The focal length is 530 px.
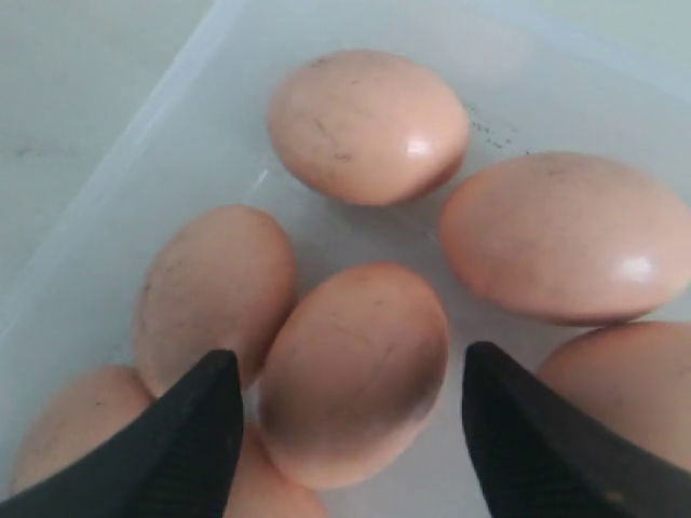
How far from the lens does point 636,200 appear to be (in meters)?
0.12

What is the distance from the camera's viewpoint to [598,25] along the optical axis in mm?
173

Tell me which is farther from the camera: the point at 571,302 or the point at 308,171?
the point at 308,171

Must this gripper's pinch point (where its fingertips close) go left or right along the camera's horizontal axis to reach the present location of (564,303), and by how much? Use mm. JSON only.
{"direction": "right", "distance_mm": 48}

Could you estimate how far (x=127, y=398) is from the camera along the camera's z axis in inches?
5.65

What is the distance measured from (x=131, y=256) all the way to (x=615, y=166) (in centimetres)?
15.7

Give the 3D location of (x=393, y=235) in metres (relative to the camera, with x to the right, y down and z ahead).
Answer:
(0.016, -0.001, 0.173)

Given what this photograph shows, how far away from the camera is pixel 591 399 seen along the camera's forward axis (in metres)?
0.11

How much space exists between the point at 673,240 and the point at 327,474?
0.09 metres

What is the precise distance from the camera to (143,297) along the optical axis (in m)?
0.14

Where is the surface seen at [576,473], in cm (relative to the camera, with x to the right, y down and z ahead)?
(3.0, 3.0, 6.9)

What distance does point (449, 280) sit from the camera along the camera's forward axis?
167mm

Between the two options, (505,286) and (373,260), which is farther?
(373,260)

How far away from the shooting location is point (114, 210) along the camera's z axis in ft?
0.65

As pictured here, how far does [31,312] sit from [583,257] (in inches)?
7.34

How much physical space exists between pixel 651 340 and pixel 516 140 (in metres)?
0.08

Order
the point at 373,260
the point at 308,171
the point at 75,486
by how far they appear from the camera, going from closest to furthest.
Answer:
the point at 75,486
the point at 308,171
the point at 373,260

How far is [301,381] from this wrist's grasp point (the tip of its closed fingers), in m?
0.01

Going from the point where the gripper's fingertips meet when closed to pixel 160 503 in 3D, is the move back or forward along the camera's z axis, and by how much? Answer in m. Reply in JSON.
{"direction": "back", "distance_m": 0.047}

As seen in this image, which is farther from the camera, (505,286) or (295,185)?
(295,185)

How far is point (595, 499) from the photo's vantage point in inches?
2.48

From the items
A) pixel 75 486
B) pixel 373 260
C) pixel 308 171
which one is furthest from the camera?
pixel 373 260

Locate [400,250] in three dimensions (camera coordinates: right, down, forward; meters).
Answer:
(0.018, 0.004, 0.172)

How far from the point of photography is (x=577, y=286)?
0.12 metres

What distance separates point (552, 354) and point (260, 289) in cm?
7.3

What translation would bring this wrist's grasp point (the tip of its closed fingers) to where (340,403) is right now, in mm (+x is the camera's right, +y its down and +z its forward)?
(-2, 3, -2)

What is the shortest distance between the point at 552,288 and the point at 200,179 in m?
0.13
